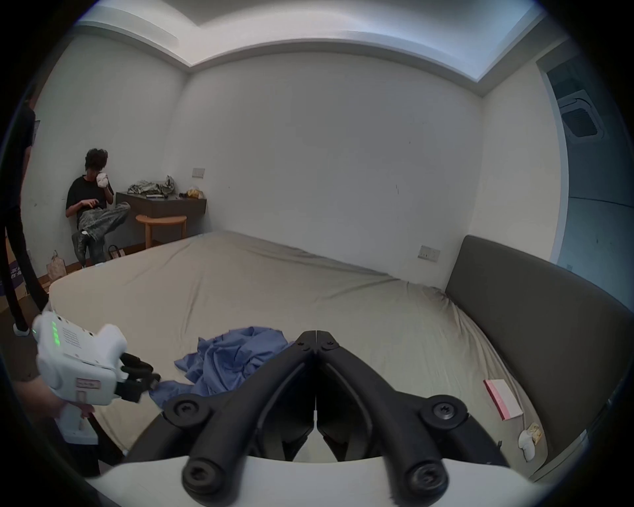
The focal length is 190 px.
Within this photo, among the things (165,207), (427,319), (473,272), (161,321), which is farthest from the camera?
(165,207)

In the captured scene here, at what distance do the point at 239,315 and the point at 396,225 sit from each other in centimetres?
119.1

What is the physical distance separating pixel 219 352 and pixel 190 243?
0.995 metres

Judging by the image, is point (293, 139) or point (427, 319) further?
point (293, 139)

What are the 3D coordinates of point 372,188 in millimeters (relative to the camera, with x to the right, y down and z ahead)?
(405, -473, 1277)

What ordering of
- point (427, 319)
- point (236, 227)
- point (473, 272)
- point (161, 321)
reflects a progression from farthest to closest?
point (236, 227) → point (473, 272) → point (427, 319) → point (161, 321)

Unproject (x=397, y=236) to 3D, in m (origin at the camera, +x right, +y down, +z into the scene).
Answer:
(0.597, -0.128, 1.321)

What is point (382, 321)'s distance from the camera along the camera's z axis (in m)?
0.758

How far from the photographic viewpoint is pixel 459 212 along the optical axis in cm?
116.9

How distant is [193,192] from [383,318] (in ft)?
5.944

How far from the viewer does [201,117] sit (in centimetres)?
136.7

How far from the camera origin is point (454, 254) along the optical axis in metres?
1.244

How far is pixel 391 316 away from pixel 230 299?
27.84 inches

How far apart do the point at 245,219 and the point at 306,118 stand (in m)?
0.983

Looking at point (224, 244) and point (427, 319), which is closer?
point (427, 319)

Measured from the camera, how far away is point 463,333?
28.60 inches

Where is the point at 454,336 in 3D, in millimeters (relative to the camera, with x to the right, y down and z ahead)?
(669, 405, 696)

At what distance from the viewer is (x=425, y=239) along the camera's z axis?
4.193 ft

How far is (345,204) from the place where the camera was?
52.84 inches

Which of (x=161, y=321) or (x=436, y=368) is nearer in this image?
(x=161, y=321)

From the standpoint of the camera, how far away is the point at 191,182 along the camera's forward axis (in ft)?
5.092

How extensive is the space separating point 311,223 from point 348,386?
139.2 cm

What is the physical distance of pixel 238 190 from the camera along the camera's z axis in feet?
4.847
